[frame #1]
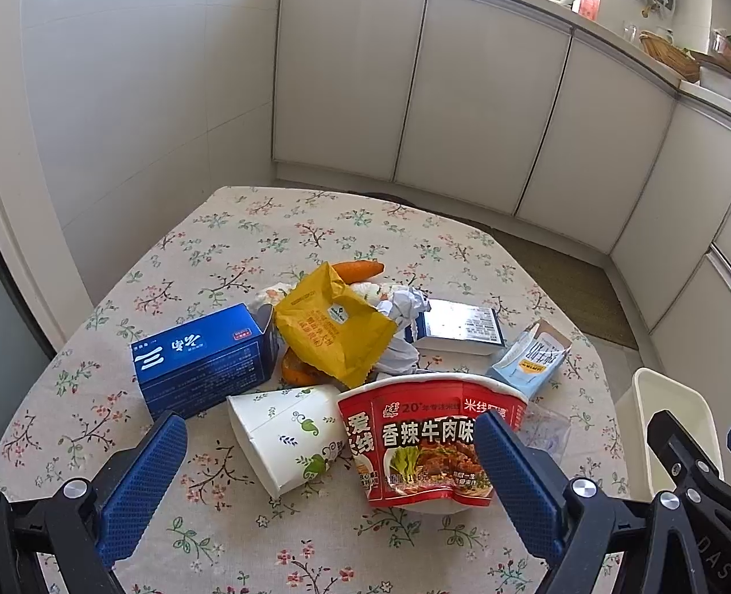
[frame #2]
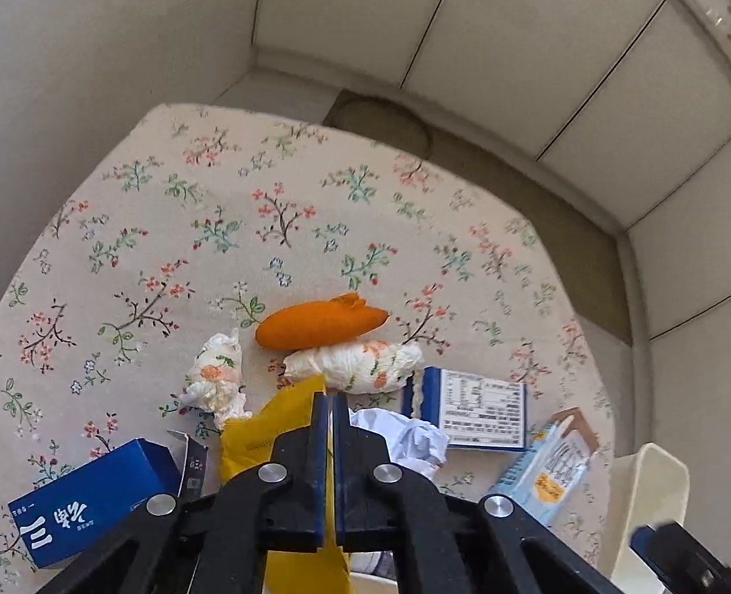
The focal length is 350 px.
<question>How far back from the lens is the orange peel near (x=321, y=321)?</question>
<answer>Looks like 222mm.</answer>
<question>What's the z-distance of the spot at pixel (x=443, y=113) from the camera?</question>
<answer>The spot at pixel (x=443, y=113) sits about 815mm away.</answer>
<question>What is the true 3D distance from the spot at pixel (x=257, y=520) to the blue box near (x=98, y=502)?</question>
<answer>Approximately 133mm.</answer>
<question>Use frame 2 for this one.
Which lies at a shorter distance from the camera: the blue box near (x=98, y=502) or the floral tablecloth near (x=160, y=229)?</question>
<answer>The blue box is the nearer one.</answer>
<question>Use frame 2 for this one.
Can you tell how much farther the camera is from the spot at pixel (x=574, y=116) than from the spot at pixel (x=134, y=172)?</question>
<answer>Roughly 419mm farther from the camera.</answer>
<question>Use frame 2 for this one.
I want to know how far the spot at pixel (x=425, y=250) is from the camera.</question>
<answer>That's 301mm.</answer>
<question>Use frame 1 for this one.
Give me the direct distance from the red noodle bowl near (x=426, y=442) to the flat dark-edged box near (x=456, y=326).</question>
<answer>Looks like 169mm.</answer>
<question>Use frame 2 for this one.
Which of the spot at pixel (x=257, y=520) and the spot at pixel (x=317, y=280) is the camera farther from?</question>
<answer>The spot at pixel (x=317, y=280) is more distant.</answer>
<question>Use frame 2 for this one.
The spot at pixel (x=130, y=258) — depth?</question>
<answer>Around 223mm.</answer>
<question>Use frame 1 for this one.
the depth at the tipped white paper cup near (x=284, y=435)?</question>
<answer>I'd estimate 223mm.</answer>
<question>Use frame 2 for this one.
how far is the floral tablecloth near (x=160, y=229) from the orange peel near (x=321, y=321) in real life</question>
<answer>It's about 149mm.</answer>
